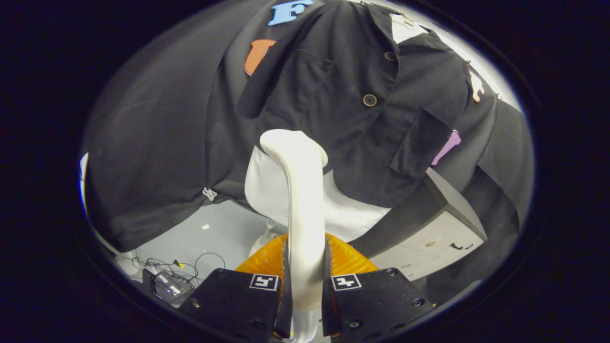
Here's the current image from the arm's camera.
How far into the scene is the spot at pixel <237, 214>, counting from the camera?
103.0 cm
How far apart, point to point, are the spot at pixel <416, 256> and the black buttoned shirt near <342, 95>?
47.0 cm
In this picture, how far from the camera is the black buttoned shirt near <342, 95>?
20.1 cm
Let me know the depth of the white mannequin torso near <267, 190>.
32.1 cm
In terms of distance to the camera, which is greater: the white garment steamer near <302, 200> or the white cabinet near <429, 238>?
the white cabinet
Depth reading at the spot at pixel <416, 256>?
27.7 cm
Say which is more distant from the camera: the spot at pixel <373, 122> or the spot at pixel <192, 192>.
the spot at pixel <192, 192>
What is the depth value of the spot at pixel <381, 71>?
16.6 cm
